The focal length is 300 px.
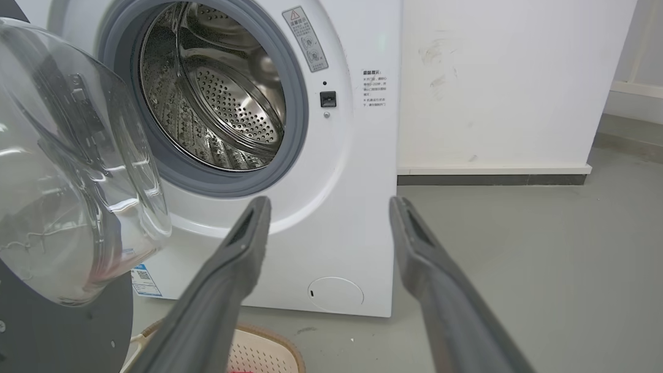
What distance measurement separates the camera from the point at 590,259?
2.535 ft

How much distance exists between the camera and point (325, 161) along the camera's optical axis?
0.483 meters

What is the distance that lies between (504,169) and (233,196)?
36.63 inches

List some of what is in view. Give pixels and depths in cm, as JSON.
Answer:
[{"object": "machine", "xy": [338, 227], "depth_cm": 52.6}]

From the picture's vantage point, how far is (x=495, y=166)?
1061 mm

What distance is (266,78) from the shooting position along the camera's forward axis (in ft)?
2.662

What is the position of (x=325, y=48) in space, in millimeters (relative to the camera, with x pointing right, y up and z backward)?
(-9, 181, -398)

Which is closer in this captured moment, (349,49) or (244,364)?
(349,49)

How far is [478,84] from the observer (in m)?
0.939

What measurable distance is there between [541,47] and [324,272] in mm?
883

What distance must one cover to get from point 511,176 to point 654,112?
0.863m

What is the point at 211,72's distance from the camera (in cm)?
81.7

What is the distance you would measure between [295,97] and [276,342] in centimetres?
38.3

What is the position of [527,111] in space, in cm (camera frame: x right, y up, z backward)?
(61.5, 23.7, -95.9)

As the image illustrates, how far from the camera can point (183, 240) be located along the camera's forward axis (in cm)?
59.6

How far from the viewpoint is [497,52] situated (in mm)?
889

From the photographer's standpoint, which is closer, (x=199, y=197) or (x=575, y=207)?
(x=199, y=197)

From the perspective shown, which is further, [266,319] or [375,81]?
[266,319]
